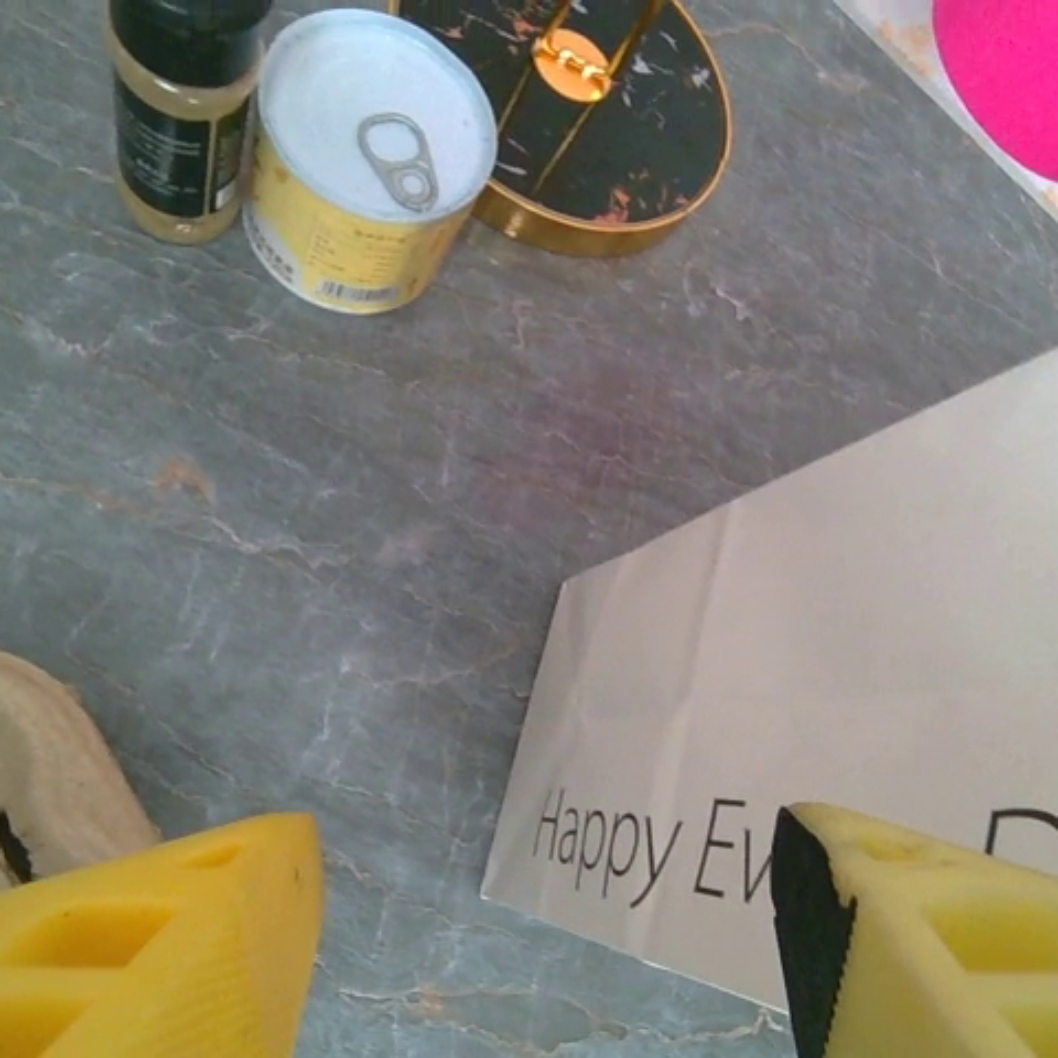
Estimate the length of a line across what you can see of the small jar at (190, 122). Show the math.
Real span ≈ 3.9 cm
Edges: (115, 122), (247, 122)
Span in the image = 247 − 115 = 132 px
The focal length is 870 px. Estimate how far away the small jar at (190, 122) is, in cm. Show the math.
Distance = focal length × real span ÷ span in the image = 870 × 3.9 ÷ 132 = 25.7 cm
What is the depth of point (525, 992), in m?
0.277
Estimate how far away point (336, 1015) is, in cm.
25.5
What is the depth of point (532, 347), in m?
0.340
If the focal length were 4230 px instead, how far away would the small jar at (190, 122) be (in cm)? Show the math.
Distance = focal length × real span ÷ span in the image = 4230 × 3.9 ÷ 132 = 125.0 cm
